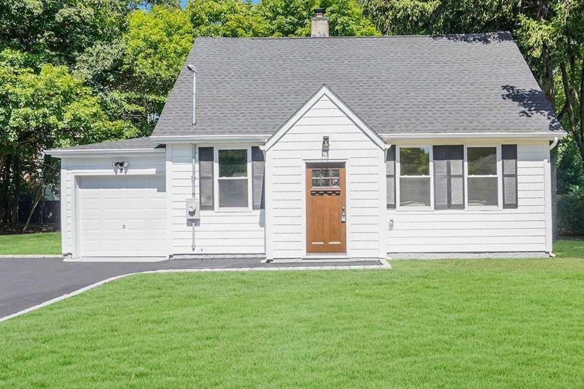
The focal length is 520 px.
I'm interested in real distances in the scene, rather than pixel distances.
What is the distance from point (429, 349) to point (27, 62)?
26.0 metres

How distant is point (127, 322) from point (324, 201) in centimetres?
679

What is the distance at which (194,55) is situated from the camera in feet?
58.5

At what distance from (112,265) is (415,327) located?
9.08m

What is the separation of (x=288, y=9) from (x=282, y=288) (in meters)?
29.3

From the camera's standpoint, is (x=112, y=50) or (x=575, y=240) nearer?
(x=575, y=240)

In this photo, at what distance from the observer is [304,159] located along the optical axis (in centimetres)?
1282

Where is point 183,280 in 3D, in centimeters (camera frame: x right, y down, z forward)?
(-210, 170, 1039)

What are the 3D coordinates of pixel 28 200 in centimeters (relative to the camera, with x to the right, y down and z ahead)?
(-1516, 40, 3128)

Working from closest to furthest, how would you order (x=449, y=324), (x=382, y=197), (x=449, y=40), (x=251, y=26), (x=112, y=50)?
(x=449, y=324)
(x=382, y=197)
(x=449, y=40)
(x=112, y=50)
(x=251, y=26)

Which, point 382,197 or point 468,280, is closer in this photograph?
point 468,280

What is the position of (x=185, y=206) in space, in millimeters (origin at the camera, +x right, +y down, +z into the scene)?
(-2797, 322, 14119)

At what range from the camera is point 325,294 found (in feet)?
28.2

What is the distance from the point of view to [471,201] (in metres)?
13.7

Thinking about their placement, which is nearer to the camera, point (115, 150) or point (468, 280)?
point (468, 280)

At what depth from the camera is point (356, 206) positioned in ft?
41.9

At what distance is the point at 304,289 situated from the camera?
9053 mm

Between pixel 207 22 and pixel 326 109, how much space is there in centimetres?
2595

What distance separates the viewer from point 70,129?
24.2 meters

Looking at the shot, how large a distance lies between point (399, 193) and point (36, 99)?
16900mm

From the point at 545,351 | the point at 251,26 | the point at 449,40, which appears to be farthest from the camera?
the point at 251,26

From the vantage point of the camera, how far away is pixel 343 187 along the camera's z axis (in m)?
12.9

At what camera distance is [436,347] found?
5609 mm
